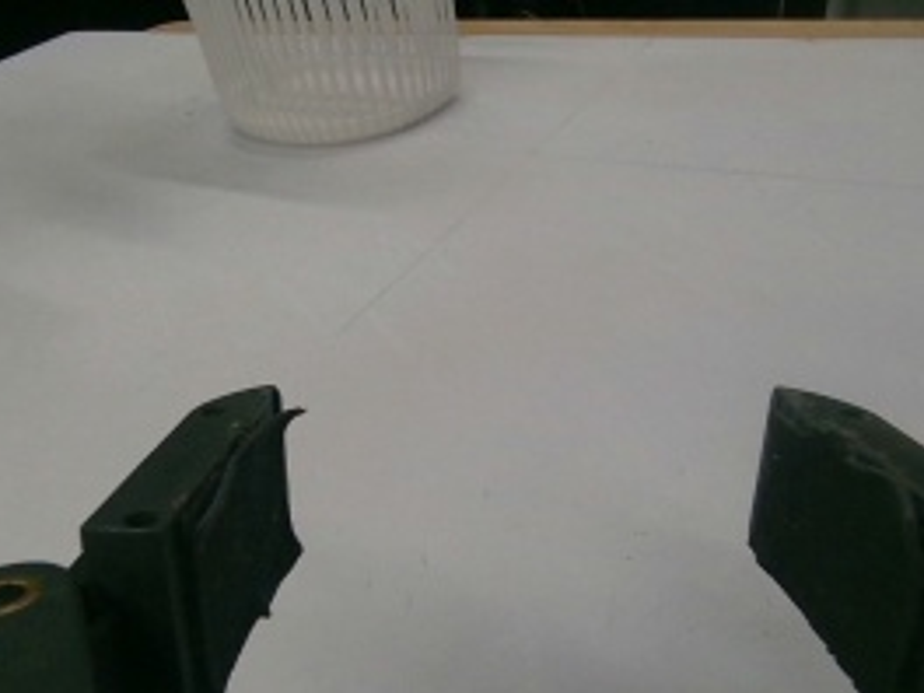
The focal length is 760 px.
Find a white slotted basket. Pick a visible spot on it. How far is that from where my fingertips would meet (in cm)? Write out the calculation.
Where the fingertips would meet: pixel (520, 478), depth ≈ 11.2 cm
White slotted basket: pixel (330, 68), depth ≈ 32.7 cm
Ahead = object depth − fingertip depth = 32.7 − 11.2 = 21.5 cm
Right of the fingertips ≈ -6.4 cm
Down from the fingertips ≈ -16.1 cm
Distance = √(ahead² + right² + down²) = √(21.5² + (-6.4)² + (-16.1)²) = 27.6 cm
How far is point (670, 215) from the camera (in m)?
0.27
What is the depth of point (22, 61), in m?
0.56
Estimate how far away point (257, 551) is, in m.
0.09
